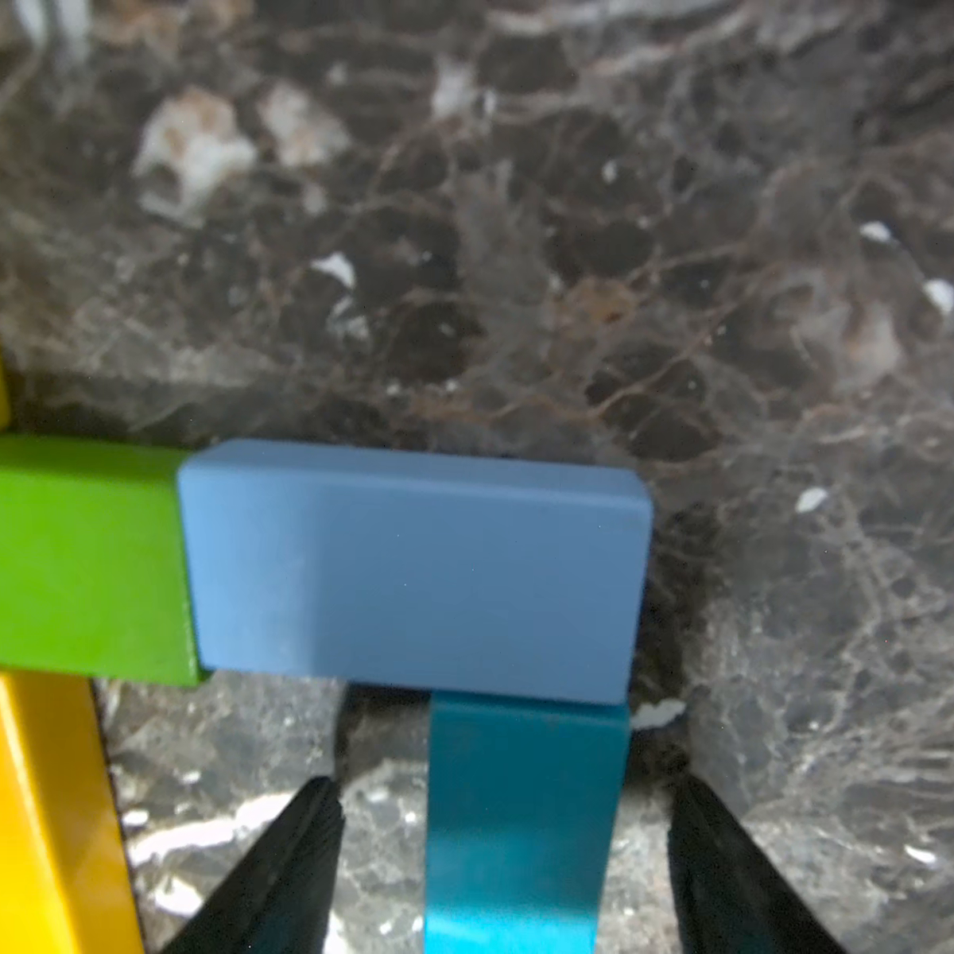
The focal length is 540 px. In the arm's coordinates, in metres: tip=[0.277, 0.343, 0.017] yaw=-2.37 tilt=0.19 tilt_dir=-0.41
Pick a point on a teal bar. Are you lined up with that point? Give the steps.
Teal bar: at (522, 827)
Where the gripper would land: (504, 792)
Offset right in the image ≈ 0.003 m
Offset up in the image ≈ 0.004 m
Image right, in the arm's axes = (cos(yaw), sin(yaw)) = (cos(-2.37), sin(-2.37)) = (-0.717, -0.697)
Image up, in the arm's axes = (-sin(yaw), cos(yaw)) = (0.697, -0.717)
Move = offset right × image right + offset up × image up = 0.003 × (-0.717, -0.697) + 0.004 × (0.697, -0.717) = (0.001, -0.005) m
Target = tip + move = (0.277, 0.343) + (0.001, -0.005) = (0.278, 0.338) m
Distance to move = √(0.001² + (-0.005)²) = 0.005 m
Lined up (within 0.02 m)? 0.005 < 0.02, so yes
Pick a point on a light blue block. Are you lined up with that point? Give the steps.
Light blue block: at (413, 568)
Where the gripper would land: (504, 792)
Offset right in the image ≈ -0.011 m
Offset up in the image ≈ 0.046 m
Image right, in the arm's axes = (cos(yaw), sin(yaw)) = (cos(-2.37), sin(-2.37)) = (-0.717, -0.697)
Image up, in the arm's axes = (-sin(yaw), cos(yaw)) = (0.697, -0.717)
Move = offset right × image right + offset up × image up = -0.011 × (-0.717, -0.697) + 0.046 × (0.697, -0.717) = (0.040, -0.025) m
Target = tip + move = (0.277, 0.343) + (0.040, -0.025) = (0.317, 0.318) m
Distance to move = √(0.040² + (-0.025)²) = 0.047 m
Lined up (within 0.02 m)? 0.047 ≥ 0.02, so no
